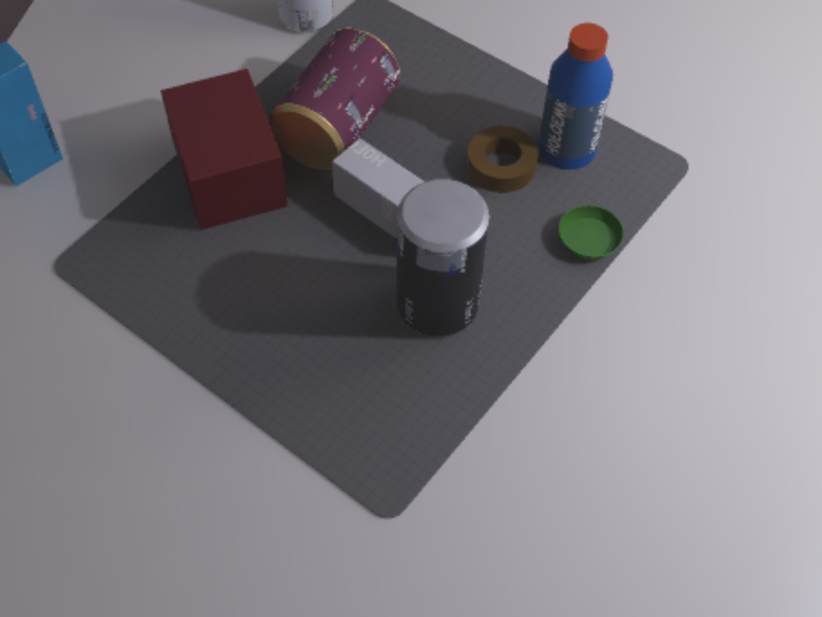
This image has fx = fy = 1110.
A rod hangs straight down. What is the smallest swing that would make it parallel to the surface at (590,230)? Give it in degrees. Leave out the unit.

90

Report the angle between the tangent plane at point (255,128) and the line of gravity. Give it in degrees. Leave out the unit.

90

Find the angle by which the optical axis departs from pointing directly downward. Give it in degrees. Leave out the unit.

33

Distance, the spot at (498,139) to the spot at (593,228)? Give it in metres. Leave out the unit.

0.12

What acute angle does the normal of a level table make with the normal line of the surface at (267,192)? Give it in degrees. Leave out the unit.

90

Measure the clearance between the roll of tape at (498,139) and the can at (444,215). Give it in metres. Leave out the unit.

0.09

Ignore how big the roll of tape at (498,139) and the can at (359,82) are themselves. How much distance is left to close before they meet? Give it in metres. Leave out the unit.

0.08

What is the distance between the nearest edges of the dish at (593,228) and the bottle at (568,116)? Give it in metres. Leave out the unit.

0.05

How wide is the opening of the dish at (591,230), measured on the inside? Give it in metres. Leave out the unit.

0.05

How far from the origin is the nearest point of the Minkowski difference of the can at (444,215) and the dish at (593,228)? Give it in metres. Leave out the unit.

0.08

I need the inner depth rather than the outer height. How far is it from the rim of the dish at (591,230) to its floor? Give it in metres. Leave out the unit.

0.01

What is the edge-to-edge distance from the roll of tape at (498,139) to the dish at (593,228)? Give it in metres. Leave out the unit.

0.05

